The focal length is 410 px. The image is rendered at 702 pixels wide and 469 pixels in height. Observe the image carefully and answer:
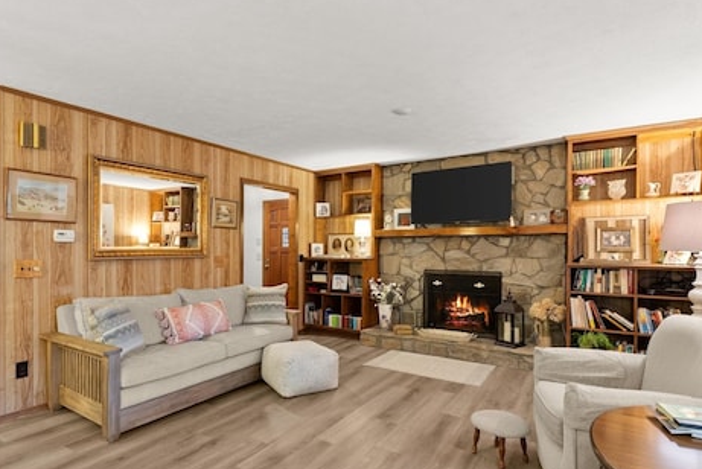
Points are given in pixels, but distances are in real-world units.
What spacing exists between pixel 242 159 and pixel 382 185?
210 cm

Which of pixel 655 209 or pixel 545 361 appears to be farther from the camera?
pixel 655 209

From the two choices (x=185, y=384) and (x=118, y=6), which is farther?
(x=185, y=384)

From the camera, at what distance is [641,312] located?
4.27 m

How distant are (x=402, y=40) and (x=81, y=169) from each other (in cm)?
283

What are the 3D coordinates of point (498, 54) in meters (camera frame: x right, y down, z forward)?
(0.90, -1.12, 2.68)

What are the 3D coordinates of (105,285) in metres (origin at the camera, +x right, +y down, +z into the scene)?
(-2.24, 0.47, 3.53)

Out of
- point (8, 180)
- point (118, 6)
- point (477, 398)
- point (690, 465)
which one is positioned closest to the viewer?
point (690, 465)

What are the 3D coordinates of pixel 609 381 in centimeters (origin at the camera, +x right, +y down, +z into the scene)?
(154, 89, 261)

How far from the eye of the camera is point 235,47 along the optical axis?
2.47 m

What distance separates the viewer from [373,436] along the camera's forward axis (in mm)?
2882

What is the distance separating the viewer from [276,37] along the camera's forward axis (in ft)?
7.76

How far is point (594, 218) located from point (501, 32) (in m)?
3.04

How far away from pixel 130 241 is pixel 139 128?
1097 mm

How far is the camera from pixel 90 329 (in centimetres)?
296

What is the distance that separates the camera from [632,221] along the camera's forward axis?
4508mm

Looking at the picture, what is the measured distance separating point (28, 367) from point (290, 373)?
2.06 metres

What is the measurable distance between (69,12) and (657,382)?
370 centimetres

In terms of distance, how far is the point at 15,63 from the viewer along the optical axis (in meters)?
2.53

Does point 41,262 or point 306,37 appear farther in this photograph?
point 41,262

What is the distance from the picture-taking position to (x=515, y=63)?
282cm

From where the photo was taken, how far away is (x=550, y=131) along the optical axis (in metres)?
4.45

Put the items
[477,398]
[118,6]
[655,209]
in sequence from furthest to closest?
[655,209] > [477,398] > [118,6]
